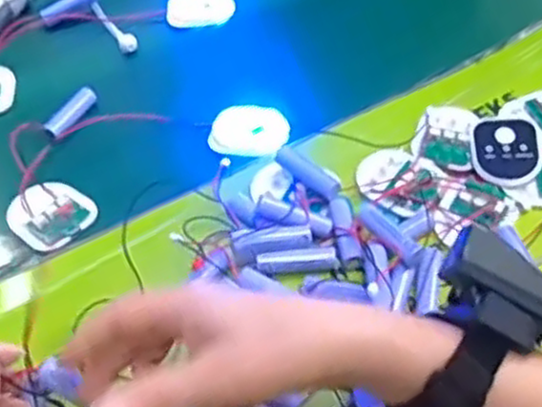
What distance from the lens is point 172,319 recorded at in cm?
35.4

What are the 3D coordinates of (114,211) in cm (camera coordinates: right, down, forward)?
(-15.8, 0.9, 78.8)

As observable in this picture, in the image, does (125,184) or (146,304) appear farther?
(125,184)

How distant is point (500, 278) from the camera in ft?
1.070

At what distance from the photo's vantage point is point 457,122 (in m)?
0.542

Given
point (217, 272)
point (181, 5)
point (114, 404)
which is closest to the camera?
point (114, 404)

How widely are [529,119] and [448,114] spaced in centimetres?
6.0

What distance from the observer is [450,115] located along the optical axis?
21.59 inches

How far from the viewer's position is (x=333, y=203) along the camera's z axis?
0.496m

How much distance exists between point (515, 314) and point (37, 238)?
1.100ft

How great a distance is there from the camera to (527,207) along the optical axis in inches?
19.31

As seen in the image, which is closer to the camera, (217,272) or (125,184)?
(217,272)

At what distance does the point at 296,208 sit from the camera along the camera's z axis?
486mm

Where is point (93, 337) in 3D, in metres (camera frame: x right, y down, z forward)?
(-0.084, 0.064, 0.369)

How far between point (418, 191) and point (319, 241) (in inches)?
2.92

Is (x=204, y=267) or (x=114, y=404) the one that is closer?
(x=114, y=404)

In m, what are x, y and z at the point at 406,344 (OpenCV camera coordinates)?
(0.061, 0.063, 0.330)

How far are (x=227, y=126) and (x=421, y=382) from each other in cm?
29.9

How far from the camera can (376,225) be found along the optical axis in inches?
18.22

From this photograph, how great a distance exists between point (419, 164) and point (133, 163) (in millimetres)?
379

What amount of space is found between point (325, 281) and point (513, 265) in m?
0.151

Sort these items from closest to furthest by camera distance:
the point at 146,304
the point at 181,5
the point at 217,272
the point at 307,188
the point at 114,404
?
the point at 114,404, the point at 146,304, the point at 217,272, the point at 307,188, the point at 181,5

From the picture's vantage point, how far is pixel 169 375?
12.91 inches
